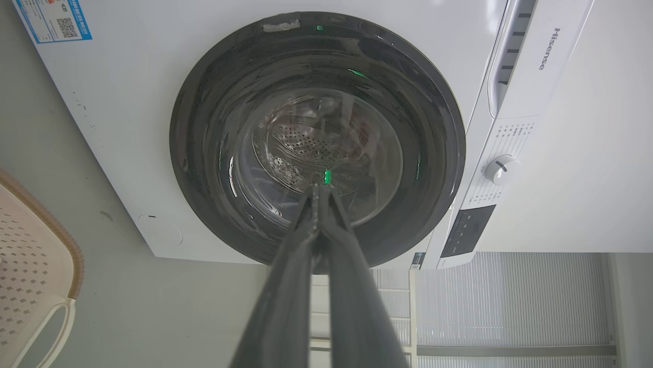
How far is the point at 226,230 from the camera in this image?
0.506m

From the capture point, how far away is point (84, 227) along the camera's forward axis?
49.6 cm

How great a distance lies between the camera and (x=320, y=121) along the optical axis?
462mm

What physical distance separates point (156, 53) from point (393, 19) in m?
0.346

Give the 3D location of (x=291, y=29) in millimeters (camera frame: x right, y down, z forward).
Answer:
(-41, -185, 312)

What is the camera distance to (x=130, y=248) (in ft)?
2.026

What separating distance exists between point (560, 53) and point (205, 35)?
20.17 inches

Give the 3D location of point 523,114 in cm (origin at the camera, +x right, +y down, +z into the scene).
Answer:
(32.8, -10.3, 39.9)

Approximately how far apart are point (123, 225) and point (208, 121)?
1.386 ft

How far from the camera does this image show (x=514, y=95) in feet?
1.244

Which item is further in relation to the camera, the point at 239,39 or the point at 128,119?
the point at 128,119

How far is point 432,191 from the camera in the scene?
1.417 ft

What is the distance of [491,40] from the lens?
0.333 m

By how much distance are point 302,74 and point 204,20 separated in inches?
5.98

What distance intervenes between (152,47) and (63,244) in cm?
30.4

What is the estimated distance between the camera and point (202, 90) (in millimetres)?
362

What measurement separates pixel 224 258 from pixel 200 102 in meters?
0.428

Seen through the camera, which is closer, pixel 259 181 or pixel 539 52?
pixel 539 52

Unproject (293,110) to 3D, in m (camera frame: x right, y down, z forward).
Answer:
(-0.054, -0.117, 0.444)

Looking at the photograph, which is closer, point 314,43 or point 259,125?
point 314,43

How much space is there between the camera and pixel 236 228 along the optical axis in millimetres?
508
